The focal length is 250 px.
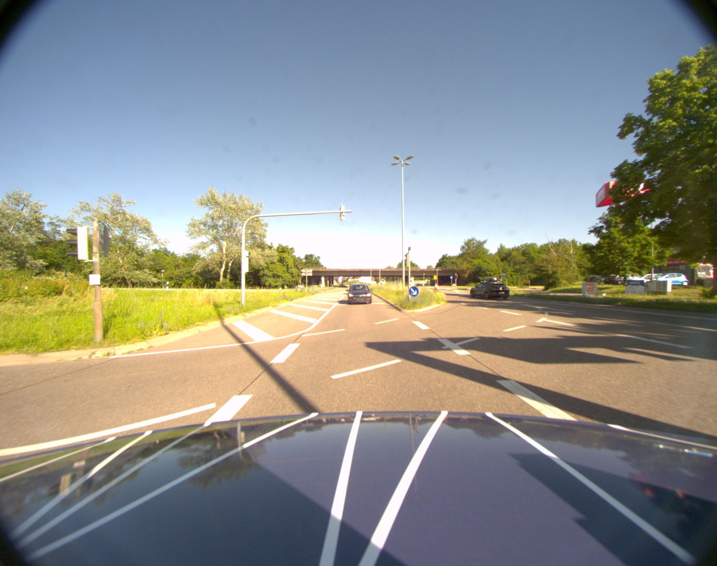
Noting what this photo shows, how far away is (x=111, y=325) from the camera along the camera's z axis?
23.6 ft

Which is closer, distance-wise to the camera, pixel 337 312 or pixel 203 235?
pixel 337 312

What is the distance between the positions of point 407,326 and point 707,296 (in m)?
22.6

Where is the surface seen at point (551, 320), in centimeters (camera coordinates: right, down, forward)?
(775, 142, 1018)

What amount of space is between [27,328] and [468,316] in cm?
1564

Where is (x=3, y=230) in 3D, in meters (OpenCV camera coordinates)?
(-36.11, -5.58, 25.49)

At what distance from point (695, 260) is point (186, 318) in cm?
3077

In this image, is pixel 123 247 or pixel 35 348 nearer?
pixel 35 348

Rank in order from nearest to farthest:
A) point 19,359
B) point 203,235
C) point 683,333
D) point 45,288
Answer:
point 19,359
point 683,333
point 45,288
point 203,235

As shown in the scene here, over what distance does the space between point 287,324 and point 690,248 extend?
86.0 ft

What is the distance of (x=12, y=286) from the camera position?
12.1 meters

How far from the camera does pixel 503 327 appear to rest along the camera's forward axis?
873 cm

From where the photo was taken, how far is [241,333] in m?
8.73

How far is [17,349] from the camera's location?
578 cm

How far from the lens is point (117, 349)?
631cm

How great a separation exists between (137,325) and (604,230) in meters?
42.1

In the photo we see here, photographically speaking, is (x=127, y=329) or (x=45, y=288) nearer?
(x=127, y=329)

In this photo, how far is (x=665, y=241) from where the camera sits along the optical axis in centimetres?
2090

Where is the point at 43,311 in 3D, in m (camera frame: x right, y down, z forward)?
(-12.45, 0.99, 9.89)

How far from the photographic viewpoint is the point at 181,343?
7.48 meters

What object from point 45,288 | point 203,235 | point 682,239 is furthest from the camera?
point 203,235

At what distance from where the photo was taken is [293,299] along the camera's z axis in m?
22.2

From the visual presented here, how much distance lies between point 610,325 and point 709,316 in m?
8.66
